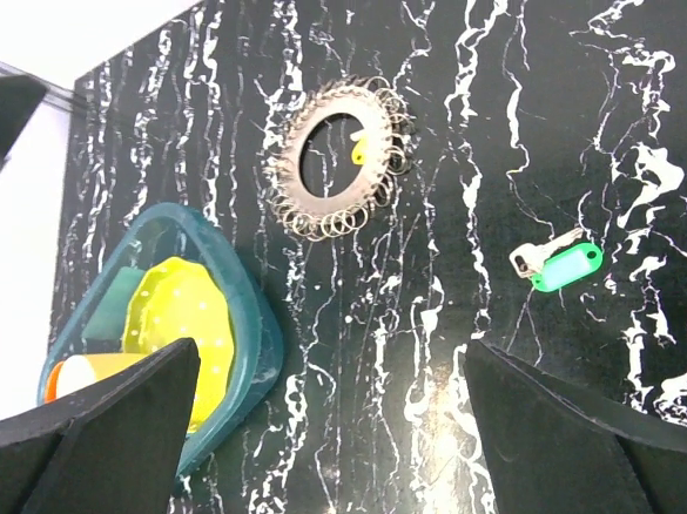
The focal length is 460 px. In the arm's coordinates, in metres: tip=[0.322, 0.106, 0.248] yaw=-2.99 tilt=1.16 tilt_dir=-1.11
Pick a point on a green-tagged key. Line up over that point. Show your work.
Green-tagged key: pixel (566, 268)
Where the gripper would land: (518, 361)
Gap right in the picture ≈ 0.039 m
Gap up in the picture ≈ 0.065 m
Picture right, in the arm's axes = (cos(yaw), sin(yaw)) = (cos(-2.99), sin(-2.99)) = (-0.989, -0.151)
Picture up, in the arm's axes = (-sin(yaw), cos(yaw)) = (0.151, -0.989)
Move = gap right × picture right + gap up × picture up = 0.039 × (-0.989, -0.151) + 0.065 × (0.151, -0.989) = (-0.029, -0.070) m
Goal = tip + move = (0.322, 0.106) + (-0.029, -0.070) = (0.293, 0.036) m
Distance to move = √((-0.029)² + (-0.070)²) = 0.076 m
Lined up before moving (within 0.02 m)? 0.076 ≥ 0.02, so no
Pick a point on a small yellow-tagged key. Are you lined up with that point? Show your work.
Small yellow-tagged key: pixel (357, 151)
Where the gripper would land: (518, 361)
Gap right in the picture ≈ -0.129 m
Gap up in the picture ≈ 0.203 m
Picture right, in the arm's axes = (cos(yaw), sin(yaw)) = (cos(-2.99), sin(-2.99)) = (-0.989, -0.151)
Picture up, in the arm's axes = (-sin(yaw), cos(yaw)) = (0.151, -0.989)
Move = gap right × picture right + gap up × picture up = -0.129 × (-0.989, -0.151) + 0.203 × (0.151, -0.989) = (0.158, -0.181) m
Goal = tip + move = (0.322, 0.106) + (0.158, -0.181) = (0.480, -0.075) m
Distance to move = √(0.158² + (-0.181)²) = 0.240 m
Lined up (within 0.02 m)? 0.240 ≥ 0.02, so no
